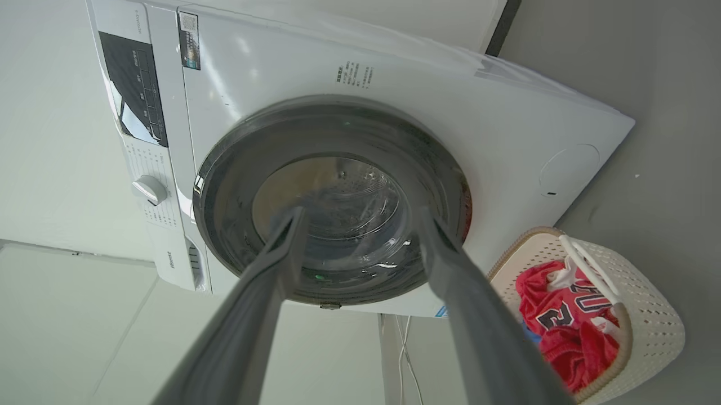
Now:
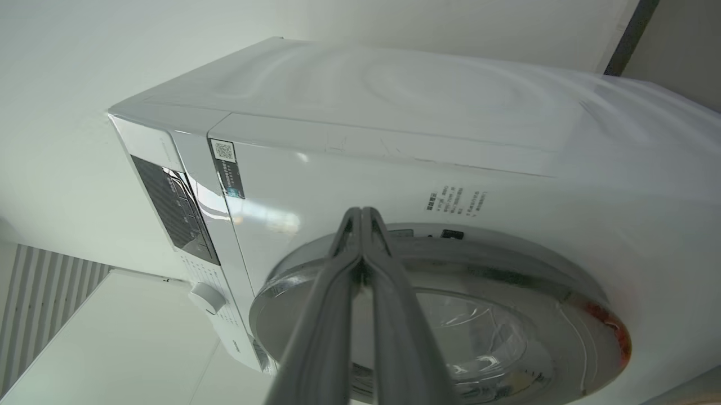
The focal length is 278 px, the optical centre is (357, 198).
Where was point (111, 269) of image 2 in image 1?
[8, 244]
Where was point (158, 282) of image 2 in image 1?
[67, 256]
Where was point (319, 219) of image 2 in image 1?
[259, 91]
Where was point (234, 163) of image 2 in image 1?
[196, 35]
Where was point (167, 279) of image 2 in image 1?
[76, 252]
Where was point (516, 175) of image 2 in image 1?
[390, 56]
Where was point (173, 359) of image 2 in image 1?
[87, 330]
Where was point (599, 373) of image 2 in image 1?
[455, 220]
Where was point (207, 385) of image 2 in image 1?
[127, 352]
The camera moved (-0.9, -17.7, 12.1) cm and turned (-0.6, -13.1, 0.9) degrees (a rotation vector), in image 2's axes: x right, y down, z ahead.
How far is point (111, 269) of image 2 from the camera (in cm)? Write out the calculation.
In image 1: (8, 244)
Lens distortion: too large to triangulate
Estimated depth ≈ 167.4 cm
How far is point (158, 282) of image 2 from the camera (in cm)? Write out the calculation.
In image 1: (67, 256)
Lens distortion: too large to triangulate
Estimated depth ≈ 159.6 cm
